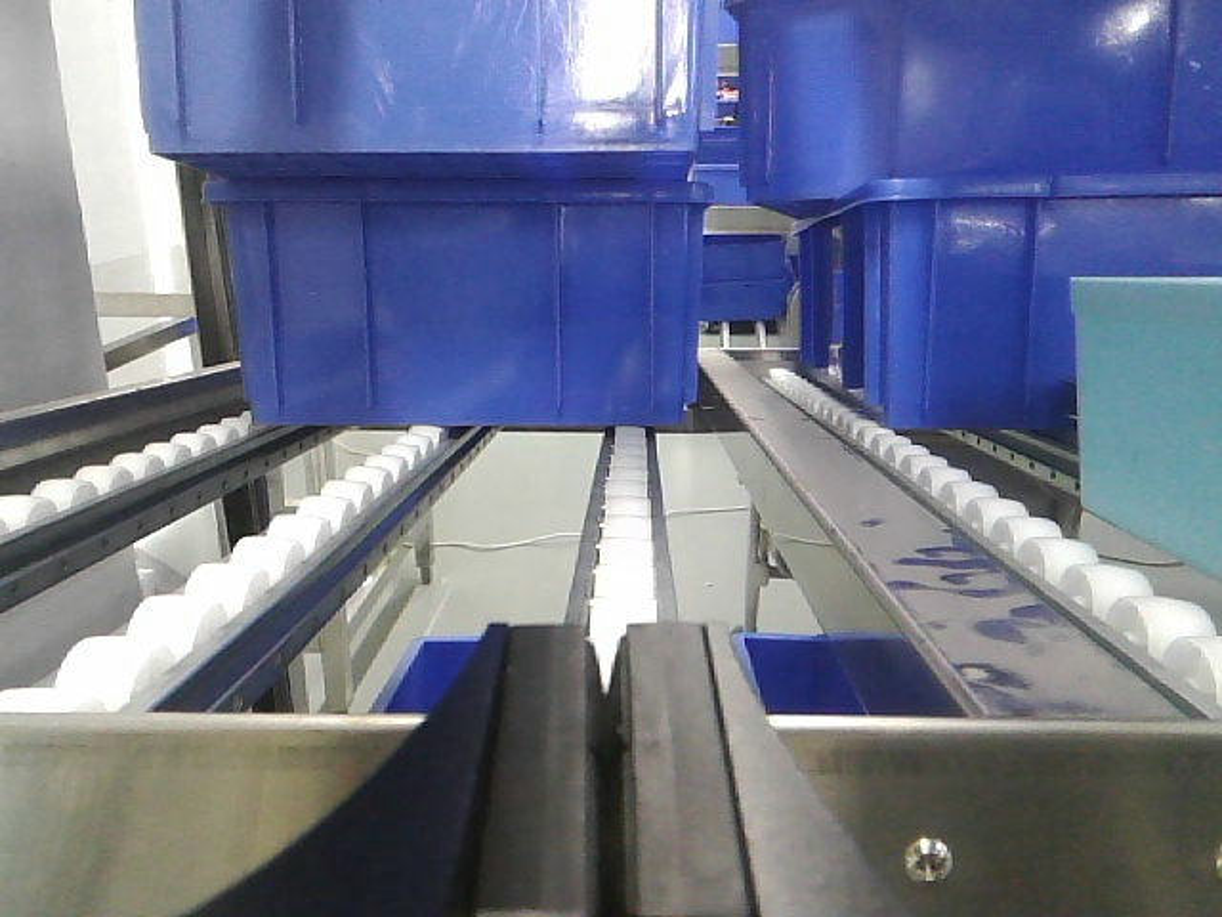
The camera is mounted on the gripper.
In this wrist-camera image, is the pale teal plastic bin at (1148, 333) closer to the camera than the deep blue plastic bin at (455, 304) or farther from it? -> closer
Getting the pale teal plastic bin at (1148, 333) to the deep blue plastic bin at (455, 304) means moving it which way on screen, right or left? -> left
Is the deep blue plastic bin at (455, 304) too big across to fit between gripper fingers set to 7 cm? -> Yep.
